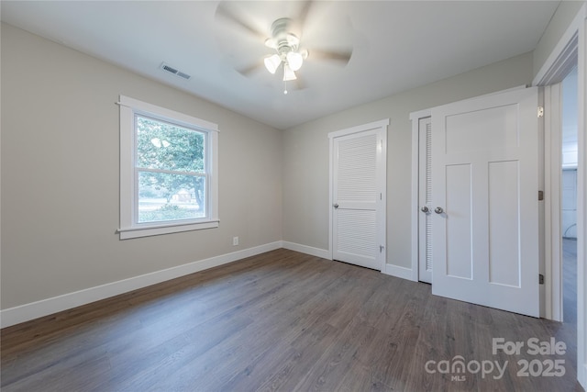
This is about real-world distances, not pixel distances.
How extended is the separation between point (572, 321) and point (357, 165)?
2.58m

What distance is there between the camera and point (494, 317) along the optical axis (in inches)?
74.3

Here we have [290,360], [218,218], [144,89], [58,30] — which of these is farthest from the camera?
[218,218]

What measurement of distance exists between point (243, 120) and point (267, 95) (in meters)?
0.92

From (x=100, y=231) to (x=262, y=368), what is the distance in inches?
85.7

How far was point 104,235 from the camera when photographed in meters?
2.19

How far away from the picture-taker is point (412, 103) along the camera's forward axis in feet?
8.76

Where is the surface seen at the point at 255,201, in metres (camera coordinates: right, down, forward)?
(-0.72, 0.10, 3.81)

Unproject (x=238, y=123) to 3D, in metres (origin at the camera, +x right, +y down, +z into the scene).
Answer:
(-0.94, -1.25, 3.50)

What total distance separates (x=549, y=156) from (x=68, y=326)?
4489mm

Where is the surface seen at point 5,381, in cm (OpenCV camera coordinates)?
(-172, 111, 121)

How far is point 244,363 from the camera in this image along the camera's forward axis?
1372mm

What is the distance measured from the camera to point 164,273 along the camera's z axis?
263 cm

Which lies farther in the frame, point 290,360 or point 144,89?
point 144,89

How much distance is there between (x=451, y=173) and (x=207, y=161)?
3240 mm

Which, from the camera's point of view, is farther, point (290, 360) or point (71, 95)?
point (71, 95)

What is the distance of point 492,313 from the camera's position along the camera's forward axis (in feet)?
6.38

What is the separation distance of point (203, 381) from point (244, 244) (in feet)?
7.96

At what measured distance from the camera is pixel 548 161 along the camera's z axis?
1831 millimetres

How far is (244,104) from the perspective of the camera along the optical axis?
3109 mm

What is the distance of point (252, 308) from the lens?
201 cm

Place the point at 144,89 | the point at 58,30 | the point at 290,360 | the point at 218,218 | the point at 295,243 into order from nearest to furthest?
the point at 290,360 → the point at 58,30 → the point at 144,89 → the point at 218,218 → the point at 295,243

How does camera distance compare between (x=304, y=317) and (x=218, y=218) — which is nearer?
(x=304, y=317)
